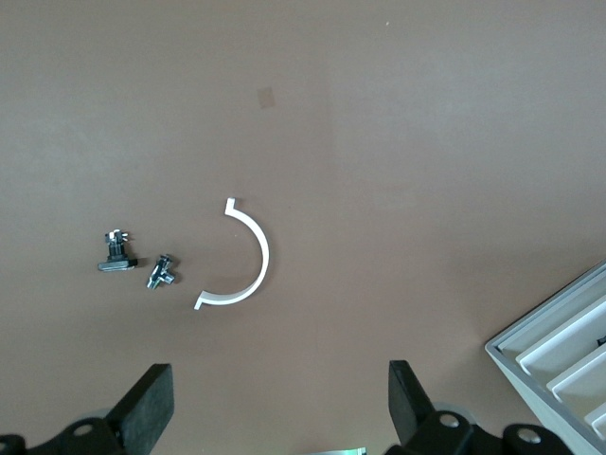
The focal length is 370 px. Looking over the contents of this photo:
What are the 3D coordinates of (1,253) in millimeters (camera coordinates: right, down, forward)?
(-506, 36, 604)

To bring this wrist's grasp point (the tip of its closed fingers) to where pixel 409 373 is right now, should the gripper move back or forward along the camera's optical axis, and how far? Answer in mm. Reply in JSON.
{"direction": "back", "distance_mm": 31}

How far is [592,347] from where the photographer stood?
530 mm

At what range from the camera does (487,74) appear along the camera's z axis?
1.863 feet

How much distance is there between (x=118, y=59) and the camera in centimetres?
55.4

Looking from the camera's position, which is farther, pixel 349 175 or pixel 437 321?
pixel 437 321

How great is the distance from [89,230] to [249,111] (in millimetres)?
328

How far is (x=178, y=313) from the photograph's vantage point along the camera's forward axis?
24.72 inches

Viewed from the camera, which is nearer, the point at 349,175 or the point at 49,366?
the point at 349,175

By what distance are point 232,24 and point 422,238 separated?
0.450 metres

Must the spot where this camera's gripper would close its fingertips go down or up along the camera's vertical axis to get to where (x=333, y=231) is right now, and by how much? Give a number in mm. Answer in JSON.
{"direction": "up", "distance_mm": 62}

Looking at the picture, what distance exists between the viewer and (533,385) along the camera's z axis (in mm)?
525

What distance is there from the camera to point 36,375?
64.4 cm

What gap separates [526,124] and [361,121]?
26.7 cm

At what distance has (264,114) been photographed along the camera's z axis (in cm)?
57.3

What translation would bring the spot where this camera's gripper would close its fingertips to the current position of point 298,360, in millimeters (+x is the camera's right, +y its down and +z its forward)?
(-2, 166, 484)

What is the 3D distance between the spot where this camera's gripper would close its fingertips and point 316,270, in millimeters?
456

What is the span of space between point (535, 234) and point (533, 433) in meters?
0.617

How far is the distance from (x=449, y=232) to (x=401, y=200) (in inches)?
3.87

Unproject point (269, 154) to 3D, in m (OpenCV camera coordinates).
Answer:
(-0.058, -0.122, 0.584)

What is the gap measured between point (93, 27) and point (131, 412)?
0.622 metres

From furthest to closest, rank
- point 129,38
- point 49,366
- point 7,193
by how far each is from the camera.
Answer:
1. point 49,366
2. point 7,193
3. point 129,38

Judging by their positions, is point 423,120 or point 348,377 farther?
point 348,377

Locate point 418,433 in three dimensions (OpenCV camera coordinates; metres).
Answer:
(0.032, 0.057, 0.102)

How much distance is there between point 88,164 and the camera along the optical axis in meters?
0.581

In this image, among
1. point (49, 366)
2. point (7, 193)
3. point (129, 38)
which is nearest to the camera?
point (129, 38)

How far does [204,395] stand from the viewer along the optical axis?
656 millimetres
